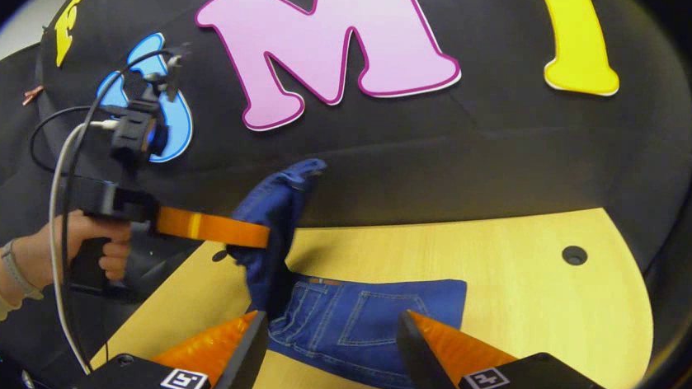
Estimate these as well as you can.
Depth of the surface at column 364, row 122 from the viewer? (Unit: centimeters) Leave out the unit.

42

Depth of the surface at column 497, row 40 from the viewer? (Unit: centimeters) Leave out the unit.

29

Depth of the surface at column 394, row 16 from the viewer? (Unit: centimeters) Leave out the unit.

30

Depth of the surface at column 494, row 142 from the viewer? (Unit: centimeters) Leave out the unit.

41

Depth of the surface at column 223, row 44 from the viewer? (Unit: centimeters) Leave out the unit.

36

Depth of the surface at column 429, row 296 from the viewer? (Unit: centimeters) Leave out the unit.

36

